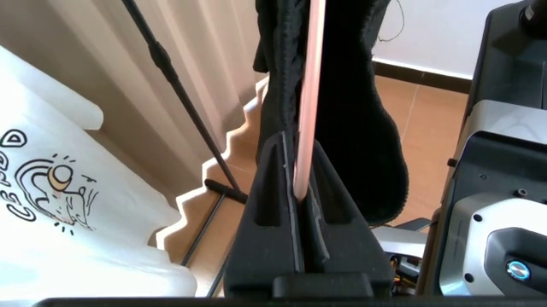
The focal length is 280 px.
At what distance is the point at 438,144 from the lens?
1.30m

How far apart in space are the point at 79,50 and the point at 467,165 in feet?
2.49

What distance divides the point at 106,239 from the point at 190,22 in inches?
26.59

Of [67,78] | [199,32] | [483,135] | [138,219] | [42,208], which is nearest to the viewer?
[483,135]

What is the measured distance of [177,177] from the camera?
3.660ft

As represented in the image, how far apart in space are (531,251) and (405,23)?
1256 mm

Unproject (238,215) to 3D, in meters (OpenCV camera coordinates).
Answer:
(-0.141, 0.280, 1.233)

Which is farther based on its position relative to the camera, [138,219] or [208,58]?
[208,58]

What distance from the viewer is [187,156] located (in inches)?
44.27

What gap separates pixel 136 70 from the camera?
762 millimetres

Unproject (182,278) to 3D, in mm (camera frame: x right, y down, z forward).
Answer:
(-236, 342, 747)

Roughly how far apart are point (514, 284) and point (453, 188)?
111mm

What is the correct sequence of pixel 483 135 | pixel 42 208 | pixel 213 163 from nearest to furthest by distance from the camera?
pixel 483 135
pixel 42 208
pixel 213 163

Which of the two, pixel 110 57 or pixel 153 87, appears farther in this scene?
pixel 153 87

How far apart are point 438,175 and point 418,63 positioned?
574mm

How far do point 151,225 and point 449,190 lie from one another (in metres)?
0.78

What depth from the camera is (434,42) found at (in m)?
1.26

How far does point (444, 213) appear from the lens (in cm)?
31.3

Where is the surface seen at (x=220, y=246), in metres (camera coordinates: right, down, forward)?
(-0.210, 0.396, 1.169)

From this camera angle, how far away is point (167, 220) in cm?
87.4

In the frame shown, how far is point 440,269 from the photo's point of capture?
0.27 meters

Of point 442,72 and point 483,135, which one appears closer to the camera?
point 483,135

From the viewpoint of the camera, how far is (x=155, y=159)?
96.8 cm
